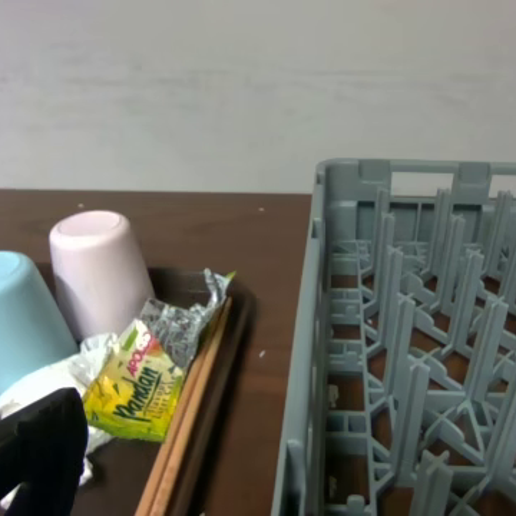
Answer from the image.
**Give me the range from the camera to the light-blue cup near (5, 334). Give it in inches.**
11.1

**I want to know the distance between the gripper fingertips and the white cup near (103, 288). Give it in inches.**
11.3

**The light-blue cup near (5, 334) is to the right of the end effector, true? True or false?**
False.

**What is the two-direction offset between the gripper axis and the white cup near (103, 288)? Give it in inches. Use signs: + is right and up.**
(-6.3, -3.5)

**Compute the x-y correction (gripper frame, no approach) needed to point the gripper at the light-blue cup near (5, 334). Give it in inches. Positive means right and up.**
(-7.7, -3.5)

